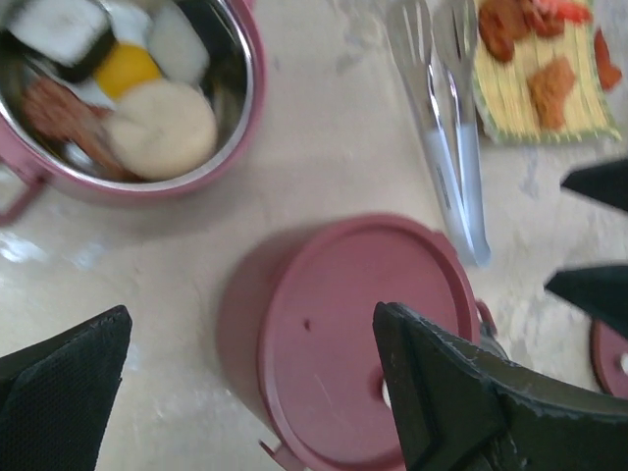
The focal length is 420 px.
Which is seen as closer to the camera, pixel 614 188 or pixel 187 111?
pixel 187 111

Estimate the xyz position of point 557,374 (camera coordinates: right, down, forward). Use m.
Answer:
(0.260, 0.149, 0.466)

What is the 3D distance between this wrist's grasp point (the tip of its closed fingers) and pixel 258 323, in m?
0.080

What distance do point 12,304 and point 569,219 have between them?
20.91 inches

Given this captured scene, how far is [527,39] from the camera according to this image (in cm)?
45.7

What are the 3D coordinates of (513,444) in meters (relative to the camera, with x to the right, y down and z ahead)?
(0.031, 0.033, 0.068)

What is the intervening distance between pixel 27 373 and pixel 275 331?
13.4 centimetres

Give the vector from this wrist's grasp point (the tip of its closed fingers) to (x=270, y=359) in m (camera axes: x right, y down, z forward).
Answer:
(-0.002, 0.035, 0.056)

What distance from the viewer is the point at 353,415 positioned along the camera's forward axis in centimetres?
23.1

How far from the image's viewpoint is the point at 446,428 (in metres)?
0.093

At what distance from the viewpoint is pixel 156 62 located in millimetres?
253

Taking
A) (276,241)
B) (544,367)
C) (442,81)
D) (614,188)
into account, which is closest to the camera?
(614,188)

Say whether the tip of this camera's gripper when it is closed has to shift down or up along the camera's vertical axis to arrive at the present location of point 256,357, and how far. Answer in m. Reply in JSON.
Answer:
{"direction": "down", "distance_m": 0.034}

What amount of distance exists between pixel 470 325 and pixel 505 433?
21.2 cm

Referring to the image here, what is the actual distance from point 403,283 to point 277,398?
0.100 meters

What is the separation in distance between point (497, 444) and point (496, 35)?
0.429 m

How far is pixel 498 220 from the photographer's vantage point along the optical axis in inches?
17.02

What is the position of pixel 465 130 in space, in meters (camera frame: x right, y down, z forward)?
(0.137, -0.095, 0.394)

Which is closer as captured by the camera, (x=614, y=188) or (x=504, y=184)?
(x=614, y=188)

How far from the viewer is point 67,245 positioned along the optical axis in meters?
0.242

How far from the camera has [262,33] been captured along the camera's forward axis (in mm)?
312

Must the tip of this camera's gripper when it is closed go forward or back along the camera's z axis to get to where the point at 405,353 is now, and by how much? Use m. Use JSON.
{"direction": "back", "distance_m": 0.030}

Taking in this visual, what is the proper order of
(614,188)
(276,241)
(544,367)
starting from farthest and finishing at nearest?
(544,367), (276,241), (614,188)

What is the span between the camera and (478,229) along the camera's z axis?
0.406 meters

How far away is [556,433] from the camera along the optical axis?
0.192ft

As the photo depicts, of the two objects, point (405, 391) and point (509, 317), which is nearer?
point (405, 391)

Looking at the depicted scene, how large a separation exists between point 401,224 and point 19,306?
8.87 inches
